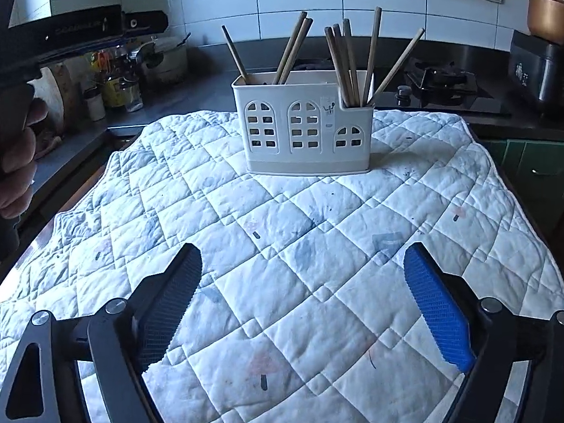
Q1. Does the white utensil holder located at (297, 127) have a width above 37 cm?
A1. No.

Q2. So to get the white utensil holder located at (297, 127) to the quilted cloth located at (302, 353), are we moving it closer to the camera or farther from the camera?
A2. closer

Q3. On screen, is the quilted cloth located at (302, 353) positioned down or up compared with the white utensil holder located at (297, 127)?
A3. down

